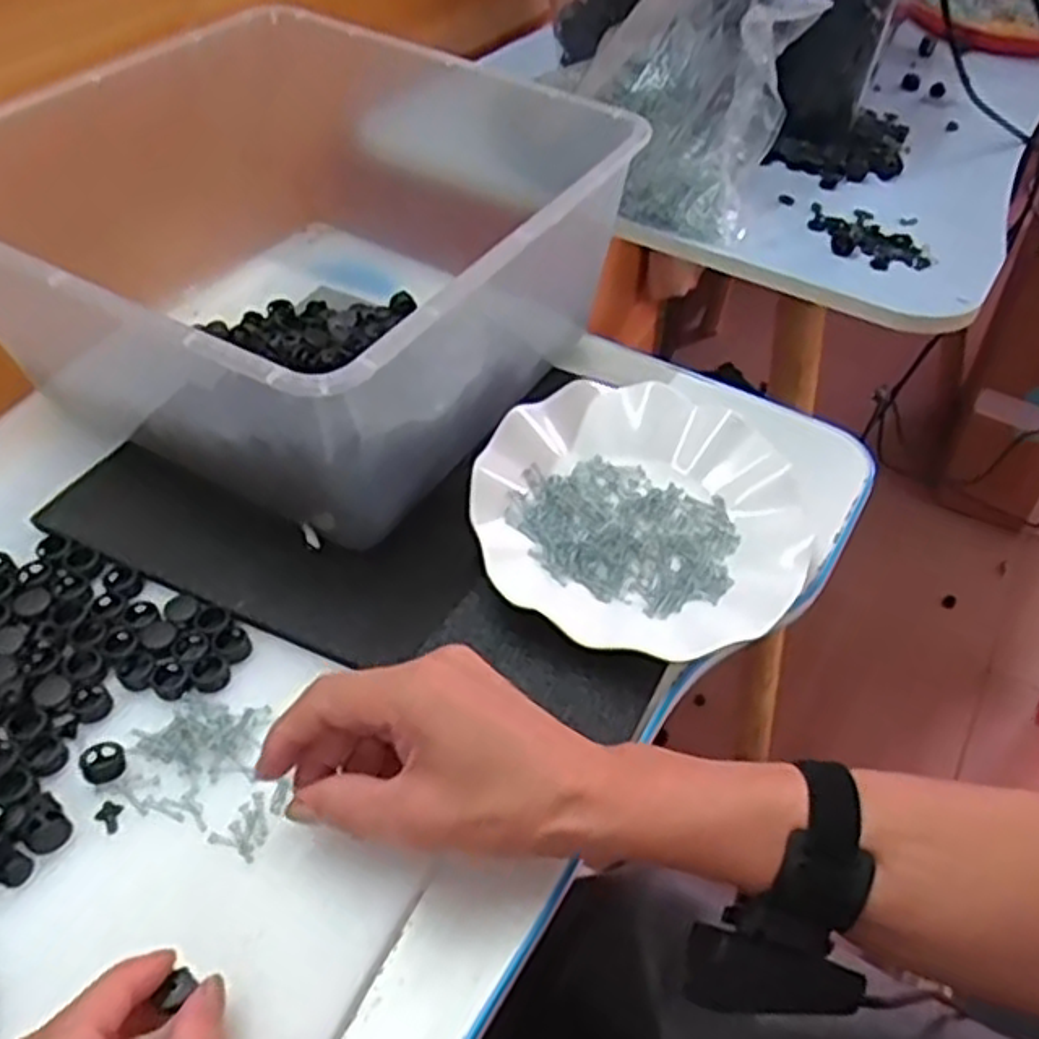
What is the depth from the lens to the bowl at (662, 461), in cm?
50.5
